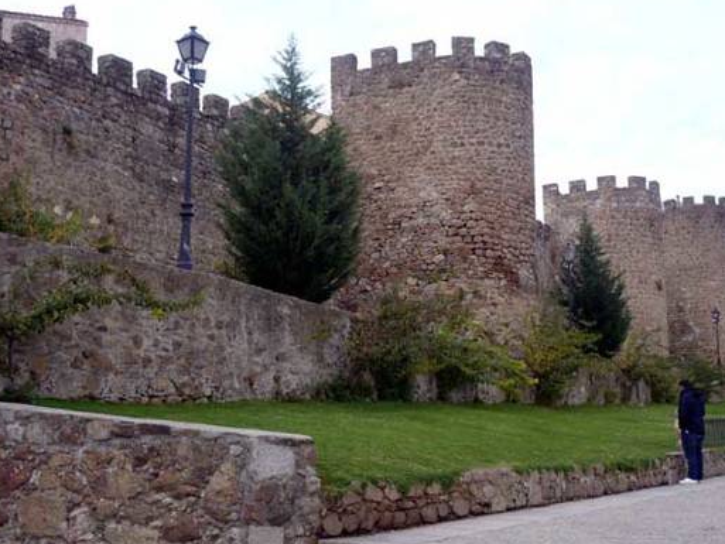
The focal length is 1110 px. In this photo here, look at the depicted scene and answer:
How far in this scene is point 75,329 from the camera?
11456 millimetres

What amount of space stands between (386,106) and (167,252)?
6.53 meters

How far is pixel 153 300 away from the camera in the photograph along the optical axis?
1207cm

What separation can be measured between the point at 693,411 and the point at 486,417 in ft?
10.1

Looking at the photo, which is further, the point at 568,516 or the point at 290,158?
the point at 290,158

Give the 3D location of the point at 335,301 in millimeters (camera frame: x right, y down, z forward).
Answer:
(-586, 648, 24239)

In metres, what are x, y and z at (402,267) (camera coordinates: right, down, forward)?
(0.86, -0.09, 24.06)

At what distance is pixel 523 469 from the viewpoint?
10.9 meters

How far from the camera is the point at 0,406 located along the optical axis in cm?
772

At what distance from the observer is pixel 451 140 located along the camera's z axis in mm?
23919

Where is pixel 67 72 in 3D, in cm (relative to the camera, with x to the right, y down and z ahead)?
(-507, -342, 1900)

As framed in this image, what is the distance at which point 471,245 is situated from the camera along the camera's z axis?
926 inches

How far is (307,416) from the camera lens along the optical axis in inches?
497

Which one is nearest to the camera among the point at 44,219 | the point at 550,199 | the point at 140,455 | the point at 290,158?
the point at 140,455

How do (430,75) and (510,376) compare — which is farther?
(430,75)

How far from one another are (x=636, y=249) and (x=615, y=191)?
2.30 metres

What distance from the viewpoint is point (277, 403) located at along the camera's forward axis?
46.2 feet

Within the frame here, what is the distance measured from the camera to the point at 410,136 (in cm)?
2442

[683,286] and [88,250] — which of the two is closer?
[88,250]

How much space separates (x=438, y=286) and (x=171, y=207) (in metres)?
5.89

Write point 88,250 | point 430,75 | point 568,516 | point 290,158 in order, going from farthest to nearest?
point 430,75, point 290,158, point 88,250, point 568,516

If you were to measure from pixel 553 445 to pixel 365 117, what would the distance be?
13.1m

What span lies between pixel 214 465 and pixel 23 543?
56.5 inches
